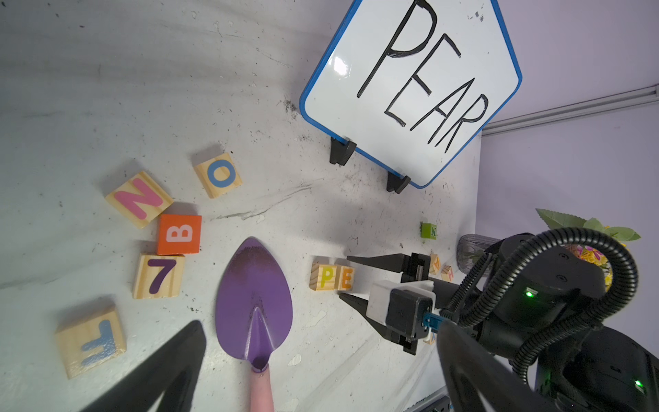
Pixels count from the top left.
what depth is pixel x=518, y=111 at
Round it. 72 cm.
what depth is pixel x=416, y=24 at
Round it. 24 cm.
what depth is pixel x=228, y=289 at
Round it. 22 cm.
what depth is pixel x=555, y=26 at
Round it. 47 cm.
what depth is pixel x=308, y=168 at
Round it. 29 cm.
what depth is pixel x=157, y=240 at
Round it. 19 cm.
